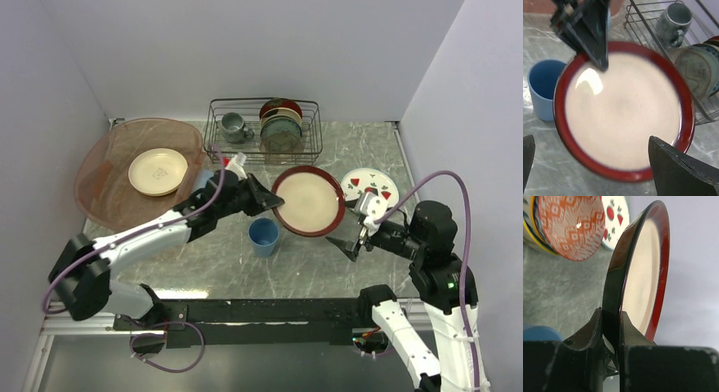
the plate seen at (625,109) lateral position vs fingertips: right by 0.045 metres
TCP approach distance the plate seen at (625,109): 0.122 metres
